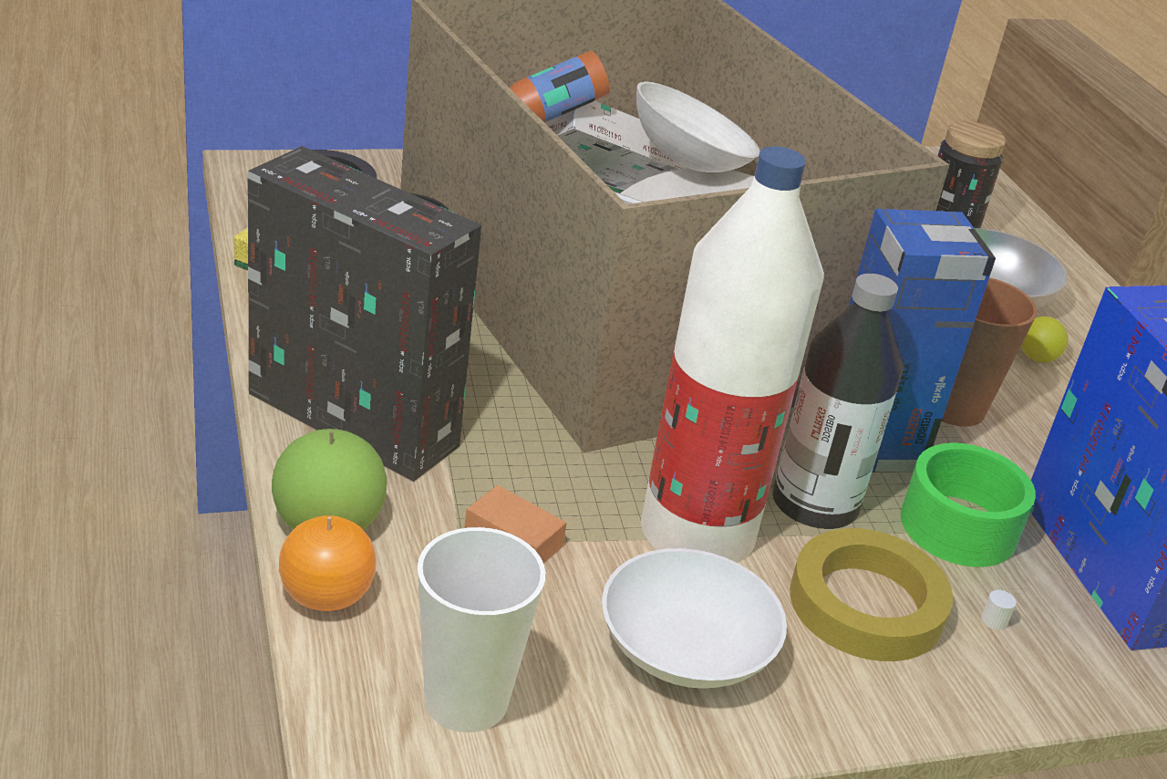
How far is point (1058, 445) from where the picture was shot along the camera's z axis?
1134 mm

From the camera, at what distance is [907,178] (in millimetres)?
1158

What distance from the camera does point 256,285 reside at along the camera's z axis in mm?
1108

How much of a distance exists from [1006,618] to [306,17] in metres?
0.986

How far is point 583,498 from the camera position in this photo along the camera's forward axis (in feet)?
3.671

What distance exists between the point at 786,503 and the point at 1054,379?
14.30 inches

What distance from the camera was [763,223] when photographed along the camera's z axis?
933 millimetres

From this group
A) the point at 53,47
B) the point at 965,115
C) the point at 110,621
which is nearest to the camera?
the point at 110,621

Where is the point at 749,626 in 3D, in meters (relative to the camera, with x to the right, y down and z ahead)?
(0.115, 0.163, 1.010)

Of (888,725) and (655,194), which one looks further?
(655,194)

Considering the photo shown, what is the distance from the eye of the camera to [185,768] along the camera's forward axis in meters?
1.607

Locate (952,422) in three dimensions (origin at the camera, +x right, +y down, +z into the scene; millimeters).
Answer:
(318, 29, 1263)

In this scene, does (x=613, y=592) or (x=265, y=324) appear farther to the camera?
(x=265, y=324)

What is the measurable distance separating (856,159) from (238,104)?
725 millimetres

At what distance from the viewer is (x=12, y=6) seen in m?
3.203

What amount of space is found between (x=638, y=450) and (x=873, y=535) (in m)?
0.202

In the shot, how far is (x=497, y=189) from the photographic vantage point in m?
1.225

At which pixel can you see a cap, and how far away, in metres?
(998,609), 1.048 metres
